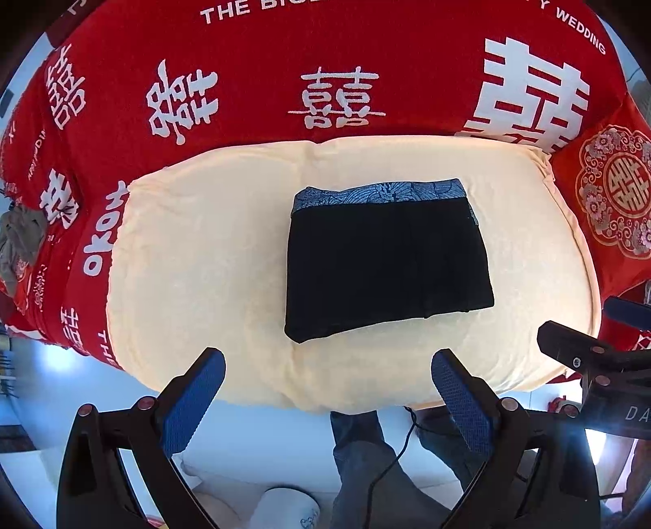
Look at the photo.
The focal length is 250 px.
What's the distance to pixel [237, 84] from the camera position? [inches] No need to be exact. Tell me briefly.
Maybe 14 in.

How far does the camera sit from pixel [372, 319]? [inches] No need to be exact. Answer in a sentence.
It's about 12 in away.

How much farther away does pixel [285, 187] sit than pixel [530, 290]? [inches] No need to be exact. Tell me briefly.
Looks like 5 in.

